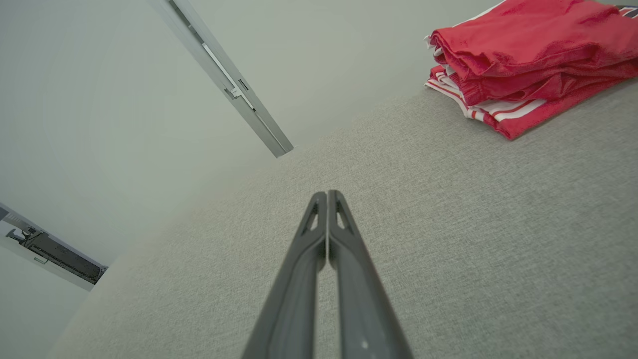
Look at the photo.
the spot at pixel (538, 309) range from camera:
0.133 meters
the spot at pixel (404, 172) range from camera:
0.256 meters
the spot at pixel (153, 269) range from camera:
0.397 meters
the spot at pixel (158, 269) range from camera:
0.386 meters
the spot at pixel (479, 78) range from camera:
0.223 meters
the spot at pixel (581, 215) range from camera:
0.151 meters
